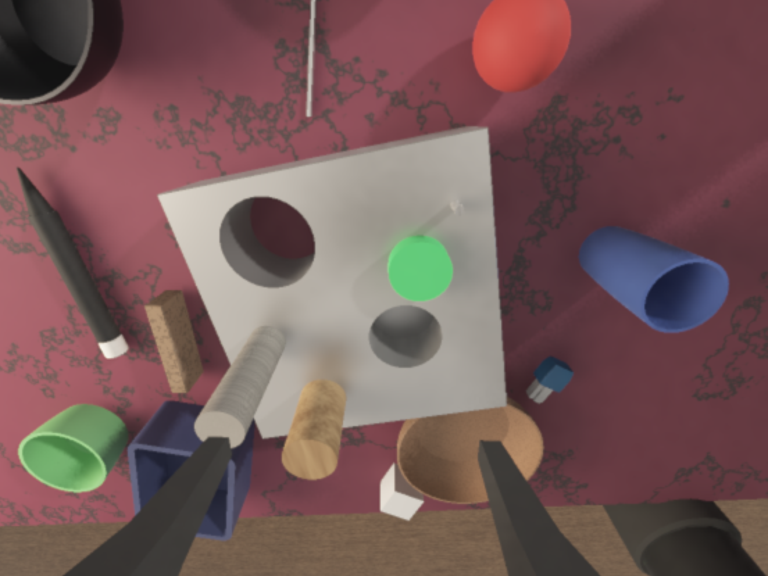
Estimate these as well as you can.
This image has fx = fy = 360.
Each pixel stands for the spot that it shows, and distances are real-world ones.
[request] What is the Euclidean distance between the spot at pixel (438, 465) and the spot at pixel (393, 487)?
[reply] 4 cm
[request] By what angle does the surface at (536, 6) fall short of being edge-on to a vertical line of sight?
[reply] 64°
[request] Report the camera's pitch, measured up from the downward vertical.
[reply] 25°
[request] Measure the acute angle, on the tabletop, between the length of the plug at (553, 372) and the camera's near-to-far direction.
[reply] 26°
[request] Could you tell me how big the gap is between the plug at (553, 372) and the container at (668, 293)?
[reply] 6 cm
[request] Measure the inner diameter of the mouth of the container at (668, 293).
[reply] 4 cm
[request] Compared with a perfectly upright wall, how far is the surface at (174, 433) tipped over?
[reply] 0°
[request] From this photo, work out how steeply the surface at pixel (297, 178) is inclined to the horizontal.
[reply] 0°
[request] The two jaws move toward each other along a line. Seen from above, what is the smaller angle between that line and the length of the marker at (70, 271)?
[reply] 81°
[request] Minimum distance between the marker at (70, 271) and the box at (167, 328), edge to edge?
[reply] 4 cm
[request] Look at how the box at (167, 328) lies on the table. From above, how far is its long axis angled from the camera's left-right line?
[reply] 89°
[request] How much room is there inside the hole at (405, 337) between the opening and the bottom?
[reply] 3 cm
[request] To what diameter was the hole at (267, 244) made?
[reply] 5 cm
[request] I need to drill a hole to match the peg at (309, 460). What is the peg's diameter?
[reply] 3 cm
